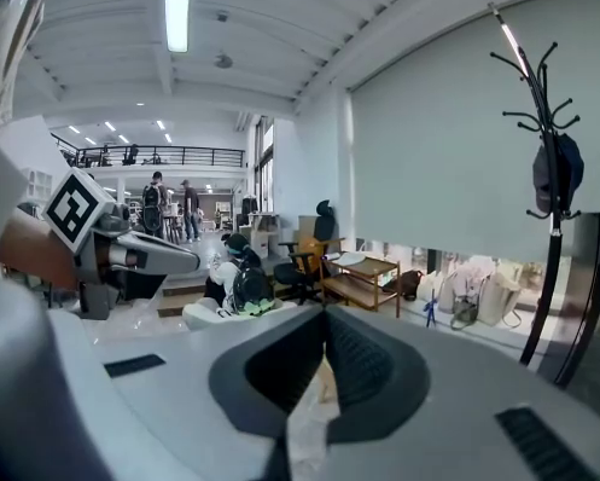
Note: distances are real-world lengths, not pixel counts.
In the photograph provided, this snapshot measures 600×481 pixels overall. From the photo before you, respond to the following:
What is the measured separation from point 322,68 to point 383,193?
1.879 meters

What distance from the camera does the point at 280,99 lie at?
8.296 feet

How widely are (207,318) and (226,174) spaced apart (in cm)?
528.8

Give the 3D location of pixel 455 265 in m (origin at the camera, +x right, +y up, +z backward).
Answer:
(1.195, -0.234, -1.117)

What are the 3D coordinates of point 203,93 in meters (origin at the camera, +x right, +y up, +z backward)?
(-1.516, 2.070, -2.059)

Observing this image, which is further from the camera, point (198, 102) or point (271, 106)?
point (271, 106)

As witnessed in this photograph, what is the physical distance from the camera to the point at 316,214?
241.0 cm

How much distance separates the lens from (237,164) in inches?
216.94

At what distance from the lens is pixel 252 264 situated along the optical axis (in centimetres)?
159.3

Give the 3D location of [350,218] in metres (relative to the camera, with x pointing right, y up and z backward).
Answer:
(0.584, 0.253, -2.029)

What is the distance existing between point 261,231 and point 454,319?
279.5cm

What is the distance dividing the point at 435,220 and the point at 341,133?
1433mm

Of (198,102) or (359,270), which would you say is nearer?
(359,270)

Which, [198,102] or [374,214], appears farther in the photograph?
[198,102]

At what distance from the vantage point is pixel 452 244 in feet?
3.524

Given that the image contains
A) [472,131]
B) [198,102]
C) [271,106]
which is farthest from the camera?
[271,106]

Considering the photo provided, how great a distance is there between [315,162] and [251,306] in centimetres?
189.7

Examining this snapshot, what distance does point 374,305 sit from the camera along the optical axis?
1082 millimetres

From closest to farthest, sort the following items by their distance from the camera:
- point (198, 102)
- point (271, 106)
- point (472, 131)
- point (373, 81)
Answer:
point (472, 131) → point (373, 81) → point (198, 102) → point (271, 106)

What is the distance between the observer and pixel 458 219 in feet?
3.303

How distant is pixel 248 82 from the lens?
209.9 cm

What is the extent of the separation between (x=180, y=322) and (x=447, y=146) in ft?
9.582

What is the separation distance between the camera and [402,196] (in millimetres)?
1421
